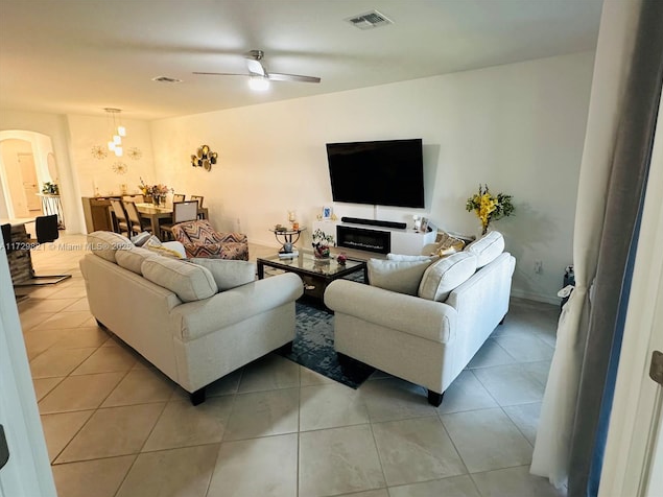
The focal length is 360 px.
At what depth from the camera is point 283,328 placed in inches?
107

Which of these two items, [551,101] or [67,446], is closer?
[67,446]

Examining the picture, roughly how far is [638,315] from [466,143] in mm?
3624

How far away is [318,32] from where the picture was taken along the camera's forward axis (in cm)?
287

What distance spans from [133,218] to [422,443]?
6191mm

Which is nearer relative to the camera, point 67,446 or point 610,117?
point 610,117

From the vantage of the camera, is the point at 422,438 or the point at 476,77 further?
the point at 476,77

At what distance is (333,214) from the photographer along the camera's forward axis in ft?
18.5

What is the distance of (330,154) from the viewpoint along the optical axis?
5.31 m

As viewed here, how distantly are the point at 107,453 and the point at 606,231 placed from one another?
8.39 feet

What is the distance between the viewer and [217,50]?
10.7 ft

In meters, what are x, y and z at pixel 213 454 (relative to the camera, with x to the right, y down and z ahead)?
(-0.62, 1.09, 1.90)

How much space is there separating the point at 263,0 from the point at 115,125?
7.07 metres

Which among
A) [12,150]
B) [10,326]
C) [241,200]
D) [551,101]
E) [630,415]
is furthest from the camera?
[12,150]

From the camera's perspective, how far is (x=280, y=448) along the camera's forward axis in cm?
193

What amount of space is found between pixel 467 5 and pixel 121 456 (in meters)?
3.43

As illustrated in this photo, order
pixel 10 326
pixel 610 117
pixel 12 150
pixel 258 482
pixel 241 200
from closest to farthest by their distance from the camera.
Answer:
pixel 10 326 → pixel 610 117 → pixel 258 482 → pixel 241 200 → pixel 12 150

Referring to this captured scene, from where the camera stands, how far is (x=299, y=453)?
1.90 meters

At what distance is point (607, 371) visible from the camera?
1388 mm

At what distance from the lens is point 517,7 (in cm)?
243

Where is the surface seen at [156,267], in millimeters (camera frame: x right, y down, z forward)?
(-1152, 127, 2355)

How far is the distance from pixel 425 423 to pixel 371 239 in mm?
3212

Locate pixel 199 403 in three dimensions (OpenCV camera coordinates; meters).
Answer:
(-0.84, 0.99, 2.29)
